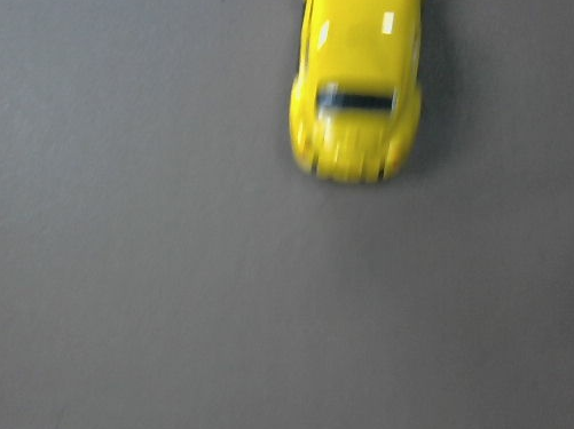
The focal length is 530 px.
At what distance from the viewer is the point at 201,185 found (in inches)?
8.42

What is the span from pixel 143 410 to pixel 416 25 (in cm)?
18.0

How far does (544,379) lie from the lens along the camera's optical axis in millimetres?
194

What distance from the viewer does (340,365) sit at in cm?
20.0

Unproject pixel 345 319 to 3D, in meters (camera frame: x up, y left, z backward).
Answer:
(-0.040, -0.022, -0.202)

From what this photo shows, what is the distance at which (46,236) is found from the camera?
0.707 feet

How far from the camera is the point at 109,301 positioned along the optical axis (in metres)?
0.209

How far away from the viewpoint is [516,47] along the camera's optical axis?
0.213 m

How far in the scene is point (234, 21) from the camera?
22.4 centimetres

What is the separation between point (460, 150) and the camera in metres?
0.208

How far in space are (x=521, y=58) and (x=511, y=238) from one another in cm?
7.1

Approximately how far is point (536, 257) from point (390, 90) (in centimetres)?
8.3

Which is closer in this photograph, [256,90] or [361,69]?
[361,69]

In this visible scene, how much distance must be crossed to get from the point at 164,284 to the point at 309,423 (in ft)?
0.253

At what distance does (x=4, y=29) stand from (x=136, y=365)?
0.516 feet

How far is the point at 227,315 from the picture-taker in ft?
0.674

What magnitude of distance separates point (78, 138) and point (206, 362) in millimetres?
106

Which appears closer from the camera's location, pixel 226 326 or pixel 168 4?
pixel 226 326

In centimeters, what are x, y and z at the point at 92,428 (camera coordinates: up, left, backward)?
(-8.3, 7.5, -20.3)

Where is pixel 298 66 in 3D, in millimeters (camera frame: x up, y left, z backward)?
(60, -5, -219)
